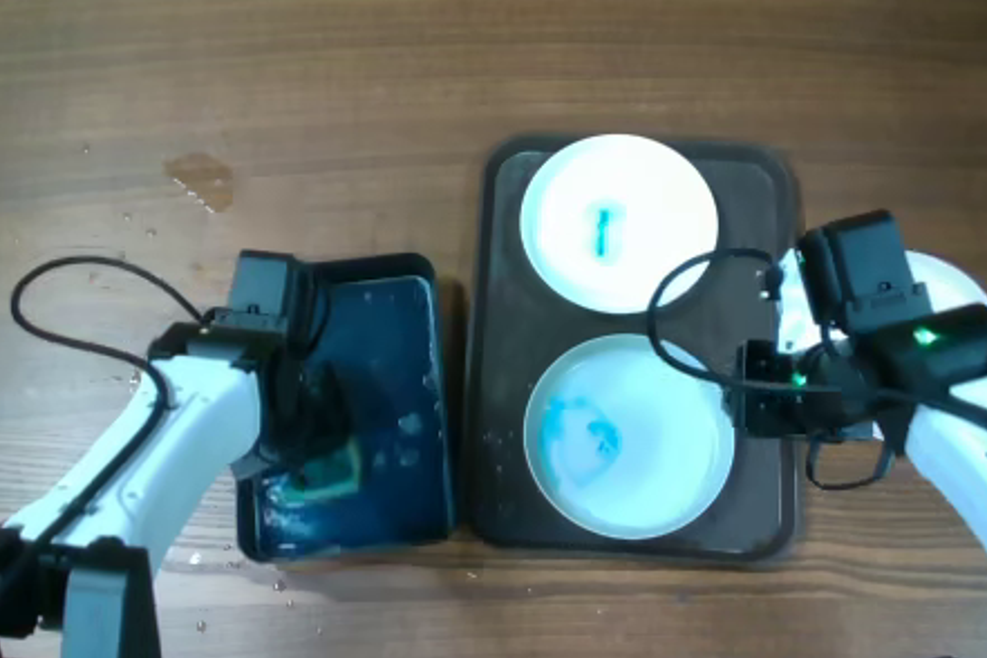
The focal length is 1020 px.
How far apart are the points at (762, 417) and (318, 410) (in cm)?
33.7
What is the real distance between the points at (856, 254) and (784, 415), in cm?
14.8
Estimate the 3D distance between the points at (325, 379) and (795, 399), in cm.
36.1
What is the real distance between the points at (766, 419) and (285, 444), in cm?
35.0
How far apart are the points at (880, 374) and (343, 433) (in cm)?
41.7
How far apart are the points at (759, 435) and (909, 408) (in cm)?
19.9
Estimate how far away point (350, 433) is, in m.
0.800
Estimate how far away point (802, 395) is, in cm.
68.3
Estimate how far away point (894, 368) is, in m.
0.544
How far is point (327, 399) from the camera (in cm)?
80.7
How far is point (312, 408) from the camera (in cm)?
77.1
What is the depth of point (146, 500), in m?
0.490
